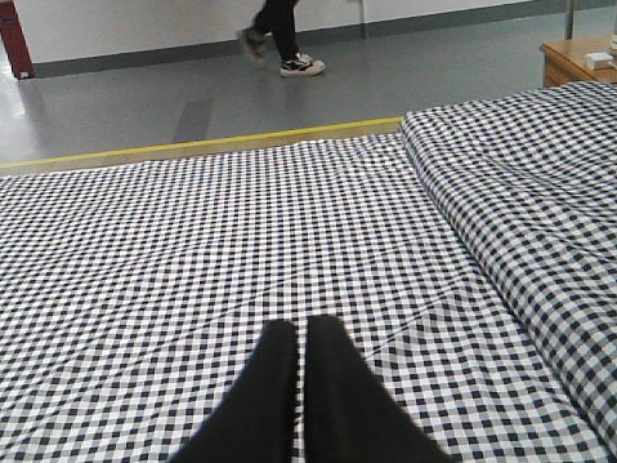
From the camera's viewpoint, the closer of the surface at (307, 156) and the surface at (615, 319) is the surface at (615, 319).
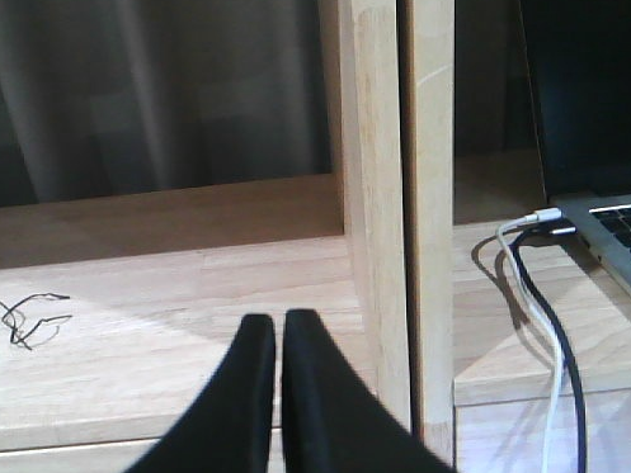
From the camera's viewpoint, the closer of the surface at (405, 52) and the surface at (86, 449) is the surface at (405, 52).
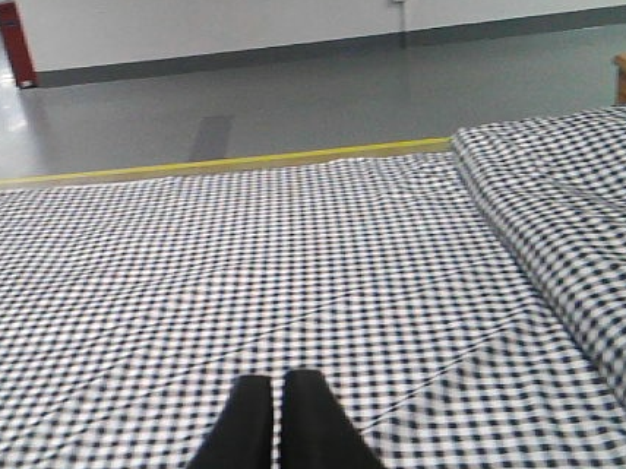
From the camera's viewpoint, the closer of the surface at (218, 211) and the surface at (549, 376) is the surface at (549, 376).
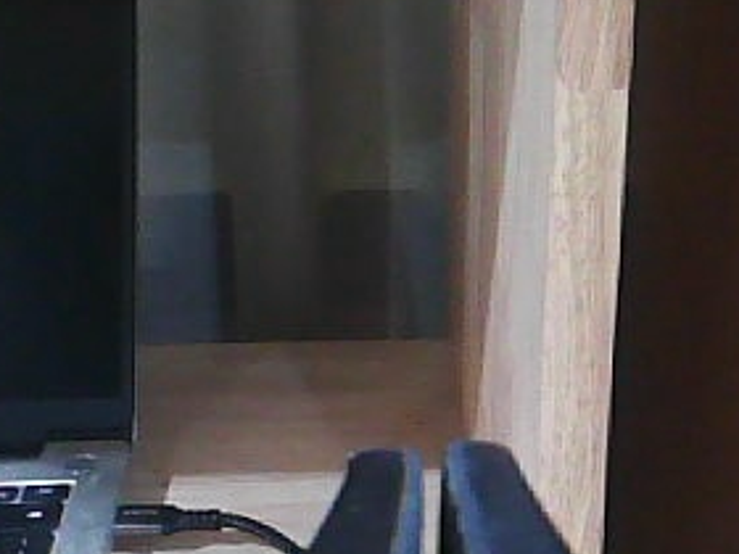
From the camera's viewpoint, the closer of the surface at (605, 43) and the surface at (434, 11) is the surface at (605, 43).
